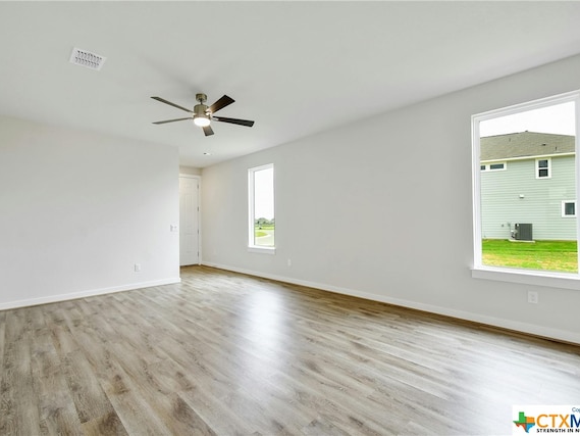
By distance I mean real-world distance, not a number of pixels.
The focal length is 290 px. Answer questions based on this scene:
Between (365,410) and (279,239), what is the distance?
4.15 metres

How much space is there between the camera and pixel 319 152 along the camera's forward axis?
16.6 feet

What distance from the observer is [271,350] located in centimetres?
263

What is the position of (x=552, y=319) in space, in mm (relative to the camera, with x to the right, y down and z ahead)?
(2495, 961, 2919)

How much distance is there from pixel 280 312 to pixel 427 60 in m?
3.17

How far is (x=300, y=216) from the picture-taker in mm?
5429

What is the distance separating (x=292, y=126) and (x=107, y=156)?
10.3 ft

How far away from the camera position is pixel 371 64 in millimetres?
2874

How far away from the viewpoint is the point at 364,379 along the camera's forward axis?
217 cm

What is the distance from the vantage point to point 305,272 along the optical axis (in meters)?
5.34

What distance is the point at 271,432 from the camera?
63.3 inches

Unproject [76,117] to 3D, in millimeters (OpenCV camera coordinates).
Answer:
(-3012, -1410, 3998)

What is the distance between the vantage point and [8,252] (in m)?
3.86

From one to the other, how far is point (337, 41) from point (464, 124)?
1951 millimetres

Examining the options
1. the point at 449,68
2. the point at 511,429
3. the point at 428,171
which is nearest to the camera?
the point at 511,429

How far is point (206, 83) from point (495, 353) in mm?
3737

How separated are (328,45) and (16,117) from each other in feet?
14.5

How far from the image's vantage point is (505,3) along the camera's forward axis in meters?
2.12

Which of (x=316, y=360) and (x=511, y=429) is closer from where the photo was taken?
(x=511, y=429)

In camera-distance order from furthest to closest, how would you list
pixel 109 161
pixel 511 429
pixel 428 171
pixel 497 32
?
pixel 109 161, pixel 428 171, pixel 497 32, pixel 511 429

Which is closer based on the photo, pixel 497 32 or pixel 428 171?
pixel 497 32

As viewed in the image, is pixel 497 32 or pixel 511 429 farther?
pixel 497 32

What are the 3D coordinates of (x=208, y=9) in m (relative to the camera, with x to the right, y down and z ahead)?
(-0.58, -1.46, 2.03)
